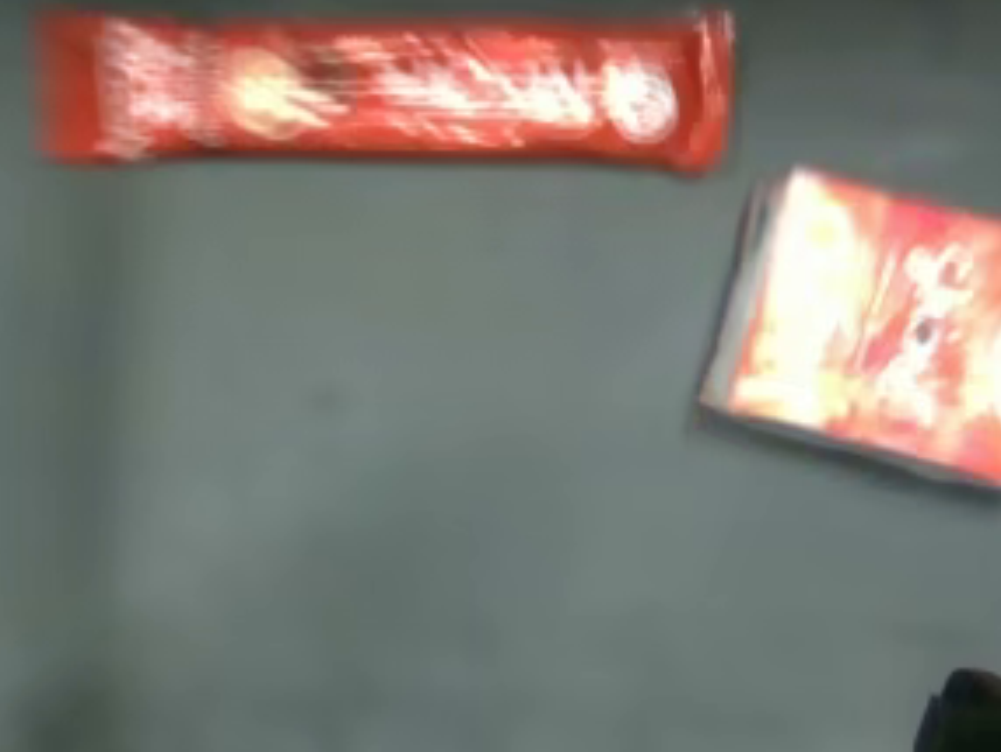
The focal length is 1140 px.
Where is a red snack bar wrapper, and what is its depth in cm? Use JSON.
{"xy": [369, 89], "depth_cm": 25.9}
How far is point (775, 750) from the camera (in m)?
0.264
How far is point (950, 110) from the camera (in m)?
0.253
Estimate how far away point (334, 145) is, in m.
0.260
